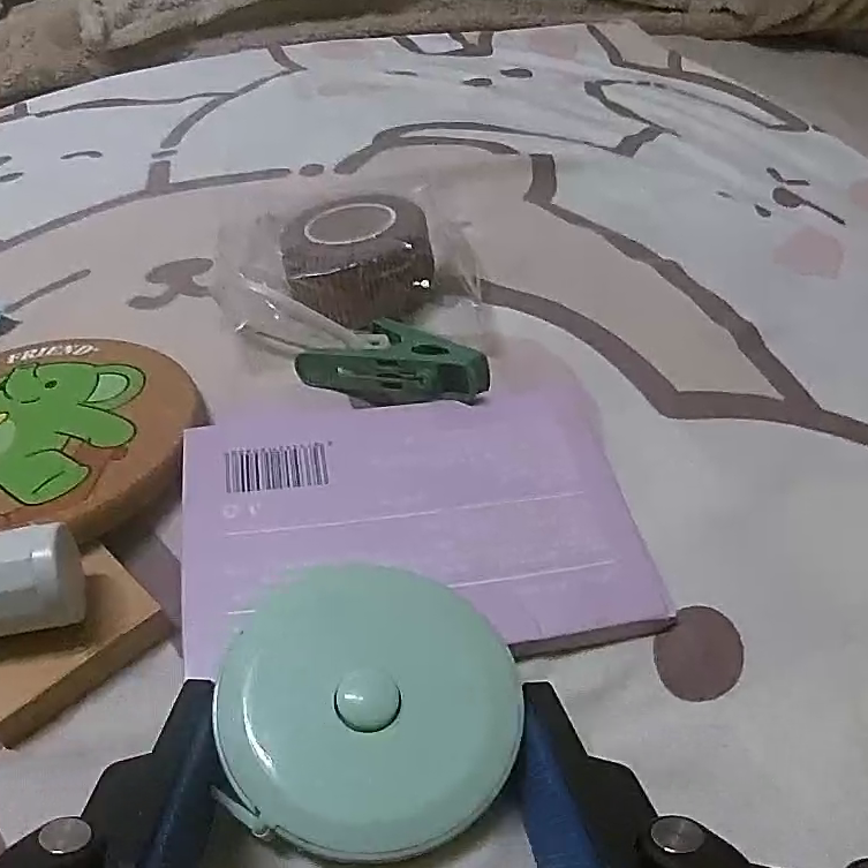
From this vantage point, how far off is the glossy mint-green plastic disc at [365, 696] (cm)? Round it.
11
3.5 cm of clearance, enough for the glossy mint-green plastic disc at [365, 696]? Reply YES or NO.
NO.
